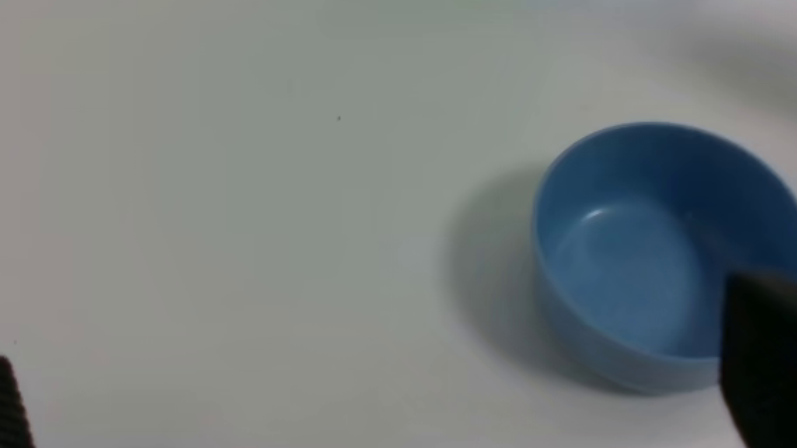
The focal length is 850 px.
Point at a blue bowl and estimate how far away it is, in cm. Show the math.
Position in the image: (671, 256)
Endpoints: (564, 345), (749, 154)
Apparent span = sqrt((749 - 564)^2 + (345 - 154)^2) = 266 px
Actual span: about 11.7 cm
Depth = focal length * actual span / apparent span = 850 * 11.7 / 266 = 37.4 cm
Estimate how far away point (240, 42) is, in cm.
50.5
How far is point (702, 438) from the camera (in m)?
0.350
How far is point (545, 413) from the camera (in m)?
0.359
